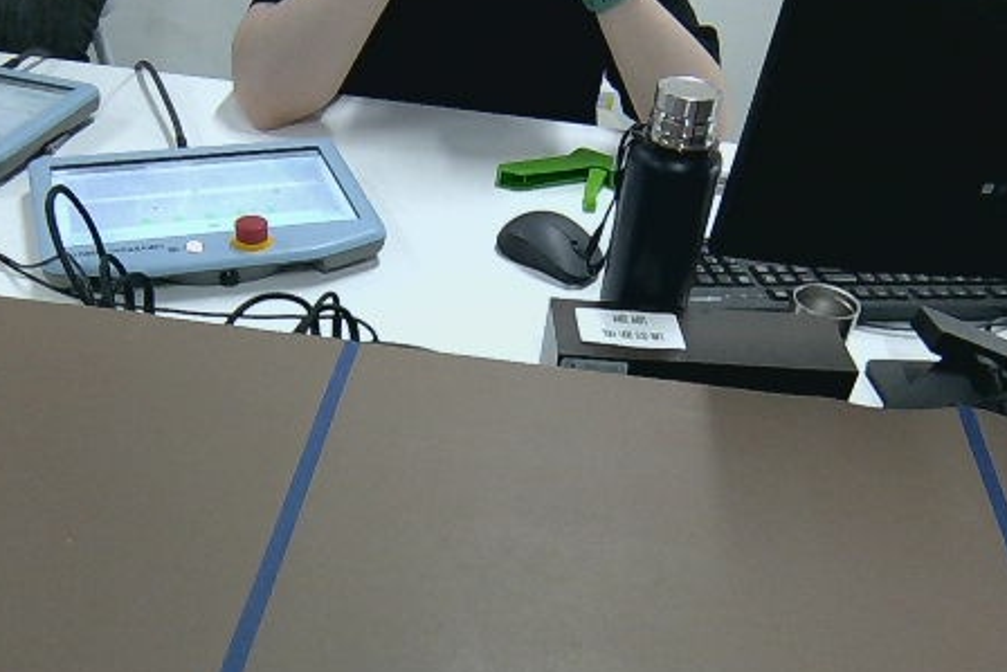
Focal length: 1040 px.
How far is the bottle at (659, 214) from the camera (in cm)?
76.0
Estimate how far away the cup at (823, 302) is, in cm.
88.7
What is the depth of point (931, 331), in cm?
83.9
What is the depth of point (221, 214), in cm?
94.0
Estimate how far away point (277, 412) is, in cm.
61.1
